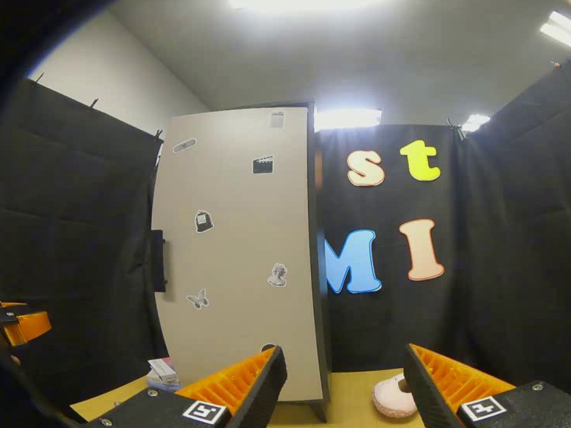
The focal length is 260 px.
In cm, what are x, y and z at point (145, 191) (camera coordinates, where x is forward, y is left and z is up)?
(118.9, 76.4, 15.5)

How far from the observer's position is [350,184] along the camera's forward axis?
3.660ft

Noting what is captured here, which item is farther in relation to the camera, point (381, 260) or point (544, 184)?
point (381, 260)

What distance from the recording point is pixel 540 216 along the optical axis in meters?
0.488

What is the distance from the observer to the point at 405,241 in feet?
3.108

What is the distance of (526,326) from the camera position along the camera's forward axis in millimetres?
433

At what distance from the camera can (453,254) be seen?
856 millimetres

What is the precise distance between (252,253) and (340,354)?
0.755m

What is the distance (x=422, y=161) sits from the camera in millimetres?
1064

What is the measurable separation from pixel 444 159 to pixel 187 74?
284.4 cm

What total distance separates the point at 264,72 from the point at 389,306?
275.3 cm

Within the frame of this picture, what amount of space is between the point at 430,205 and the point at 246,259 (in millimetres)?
879

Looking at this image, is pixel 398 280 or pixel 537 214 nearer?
pixel 537 214

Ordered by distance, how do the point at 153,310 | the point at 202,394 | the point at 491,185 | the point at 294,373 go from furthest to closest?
the point at 153,310 → the point at 491,185 → the point at 294,373 → the point at 202,394

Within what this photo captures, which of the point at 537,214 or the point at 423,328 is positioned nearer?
the point at 537,214

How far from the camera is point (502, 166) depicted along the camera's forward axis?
2.292 ft

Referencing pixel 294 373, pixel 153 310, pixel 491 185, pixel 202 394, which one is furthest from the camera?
pixel 153 310

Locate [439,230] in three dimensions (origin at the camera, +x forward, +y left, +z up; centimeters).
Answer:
(91.4, -65.2, -7.1)

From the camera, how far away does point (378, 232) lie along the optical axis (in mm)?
998

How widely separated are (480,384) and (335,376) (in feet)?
2.944

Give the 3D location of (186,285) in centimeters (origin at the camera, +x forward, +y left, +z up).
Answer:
(46.2, 20.8, -15.6)

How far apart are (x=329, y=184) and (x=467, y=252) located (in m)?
0.722

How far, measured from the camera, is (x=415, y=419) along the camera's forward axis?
1.223 feet
